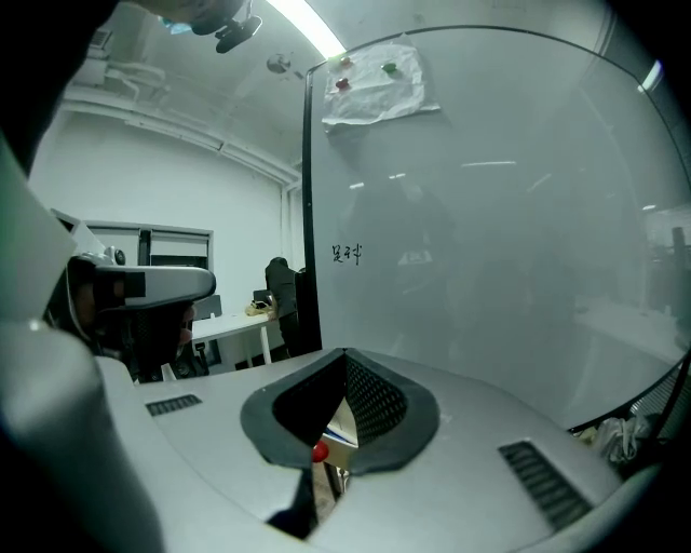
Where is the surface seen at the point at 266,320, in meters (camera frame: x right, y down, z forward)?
(-0.826, 0.492, 1.560)

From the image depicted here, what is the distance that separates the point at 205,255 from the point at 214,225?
1.324 ft

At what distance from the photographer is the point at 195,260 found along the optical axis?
163.5 cm

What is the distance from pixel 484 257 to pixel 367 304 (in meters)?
0.163

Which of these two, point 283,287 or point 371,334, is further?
point 283,287

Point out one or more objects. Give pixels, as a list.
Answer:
- tray (343, 437)

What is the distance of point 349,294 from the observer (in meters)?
0.240

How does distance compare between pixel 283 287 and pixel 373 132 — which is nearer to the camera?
pixel 373 132

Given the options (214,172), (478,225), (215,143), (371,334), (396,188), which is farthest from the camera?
(214,172)

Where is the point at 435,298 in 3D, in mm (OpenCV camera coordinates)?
(113, 32, 188)

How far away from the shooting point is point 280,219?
2.548 m

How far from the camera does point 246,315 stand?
1.676 m

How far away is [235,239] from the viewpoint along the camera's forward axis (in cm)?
194.7

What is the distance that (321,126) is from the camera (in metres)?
0.251

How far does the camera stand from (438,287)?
0.609 ft

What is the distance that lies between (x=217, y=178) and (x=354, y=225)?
2.582m

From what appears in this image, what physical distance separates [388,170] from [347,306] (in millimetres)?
208

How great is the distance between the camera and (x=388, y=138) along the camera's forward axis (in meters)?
0.200
